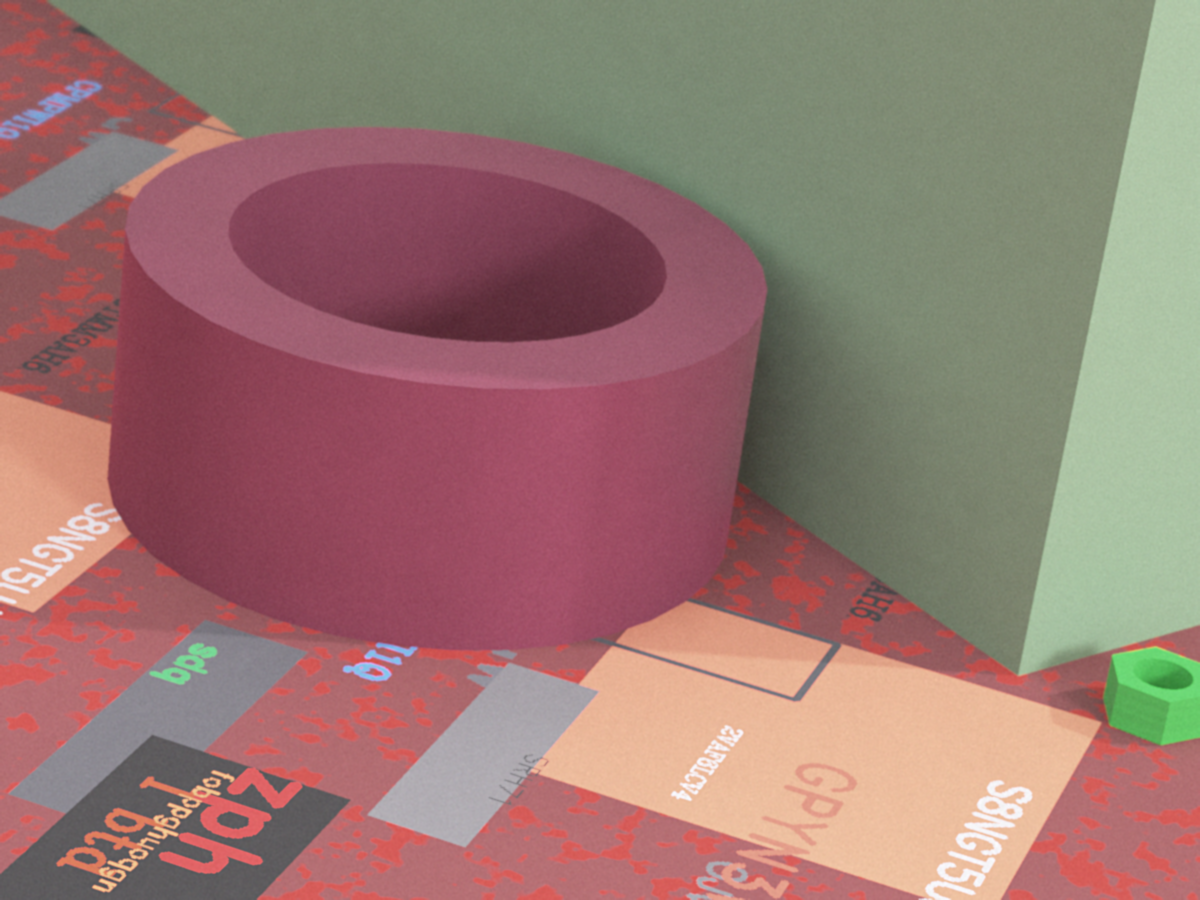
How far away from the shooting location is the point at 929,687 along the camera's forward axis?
1.949ft

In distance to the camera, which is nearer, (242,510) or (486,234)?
(242,510)

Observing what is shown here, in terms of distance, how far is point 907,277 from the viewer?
0.607 metres

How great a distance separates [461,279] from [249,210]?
0.049 m

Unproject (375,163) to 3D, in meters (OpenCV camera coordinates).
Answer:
(-0.041, -0.052, 0.643)

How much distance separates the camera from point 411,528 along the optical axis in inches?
22.61

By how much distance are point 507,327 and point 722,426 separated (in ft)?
0.237

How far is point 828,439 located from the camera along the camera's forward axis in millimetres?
631

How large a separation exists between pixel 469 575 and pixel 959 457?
0.289ft

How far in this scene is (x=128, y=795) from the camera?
1.750 feet

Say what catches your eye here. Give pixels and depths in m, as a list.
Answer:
- nut [1154,695]: 0.583 m

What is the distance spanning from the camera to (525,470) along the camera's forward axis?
57.2 centimetres

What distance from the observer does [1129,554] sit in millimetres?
605

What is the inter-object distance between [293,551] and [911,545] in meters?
0.111

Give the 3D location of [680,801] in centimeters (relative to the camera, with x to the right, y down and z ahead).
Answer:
(1.2, 5.5, 55.2)

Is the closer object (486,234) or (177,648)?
(177,648)

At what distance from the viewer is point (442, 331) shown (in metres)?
0.661
